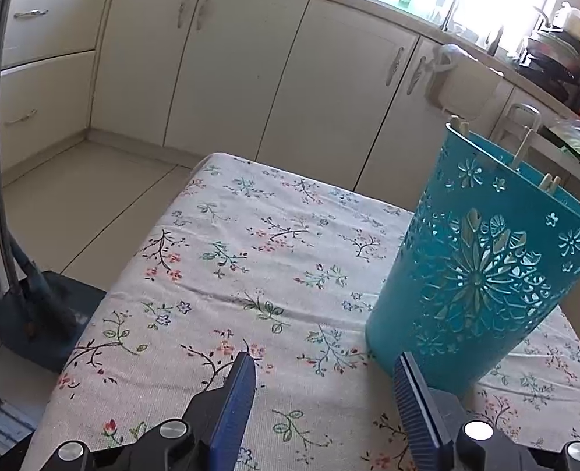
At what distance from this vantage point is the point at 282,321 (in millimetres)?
247

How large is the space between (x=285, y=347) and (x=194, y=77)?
1.195 m

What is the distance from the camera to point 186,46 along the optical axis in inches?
43.91

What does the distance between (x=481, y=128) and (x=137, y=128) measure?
1281 millimetres

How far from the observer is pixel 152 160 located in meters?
1.346

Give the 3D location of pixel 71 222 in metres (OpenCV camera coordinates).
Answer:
(-0.650, -0.054, 0.929)

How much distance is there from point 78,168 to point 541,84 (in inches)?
76.77

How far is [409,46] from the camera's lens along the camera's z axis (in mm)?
1015

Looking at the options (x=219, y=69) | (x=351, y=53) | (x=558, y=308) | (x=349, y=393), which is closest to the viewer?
(x=349, y=393)

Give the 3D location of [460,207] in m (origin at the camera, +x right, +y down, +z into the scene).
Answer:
(0.089, -0.016, 0.173)

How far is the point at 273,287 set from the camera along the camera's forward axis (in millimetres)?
273

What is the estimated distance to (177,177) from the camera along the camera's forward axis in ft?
4.264

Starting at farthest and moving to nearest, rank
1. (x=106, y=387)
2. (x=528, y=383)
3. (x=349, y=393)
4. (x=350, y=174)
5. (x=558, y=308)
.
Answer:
(x=350, y=174), (x=558, y=308), (x=528, y=383), (x=349, y=393), (x=106, y=387)

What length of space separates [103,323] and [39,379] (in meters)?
0.531

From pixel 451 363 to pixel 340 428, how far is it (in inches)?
3.22

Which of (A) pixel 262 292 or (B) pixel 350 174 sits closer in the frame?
(A) pixel 262 292

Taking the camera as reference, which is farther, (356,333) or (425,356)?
(356,333)

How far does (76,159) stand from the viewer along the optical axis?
120.2 cm

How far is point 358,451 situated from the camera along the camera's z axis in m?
0.173

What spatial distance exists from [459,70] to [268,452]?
1.095 m

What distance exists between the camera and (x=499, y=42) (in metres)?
1.280

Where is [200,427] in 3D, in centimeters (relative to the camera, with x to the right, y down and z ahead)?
(-2.3, 4.6, 7.8)

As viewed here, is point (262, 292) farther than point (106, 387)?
Yes
